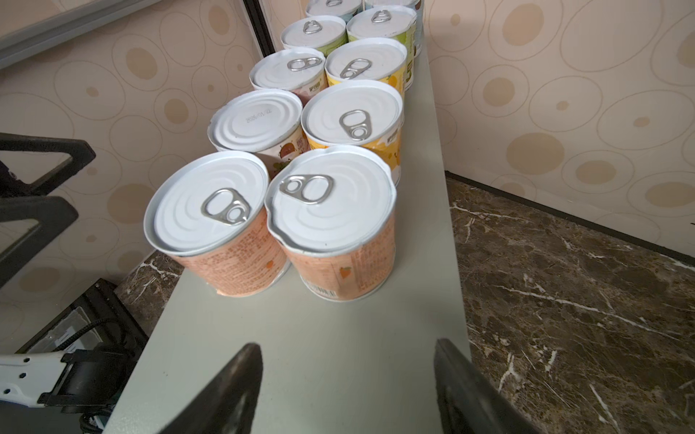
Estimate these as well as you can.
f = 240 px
The side offset from the fingertips to the can at (331, 196) works out to 0.3 inches to the left.
The gripper's remaining advance to be level with the can at (331, 196) is 2.5 inches.
